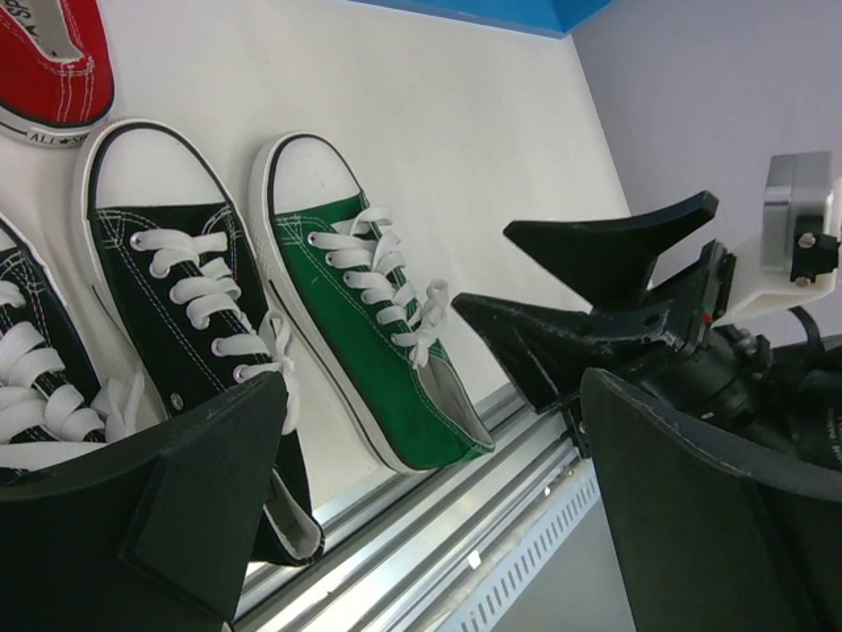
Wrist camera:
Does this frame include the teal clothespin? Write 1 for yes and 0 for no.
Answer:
0
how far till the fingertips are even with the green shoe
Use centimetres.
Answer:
about 13.1 cm
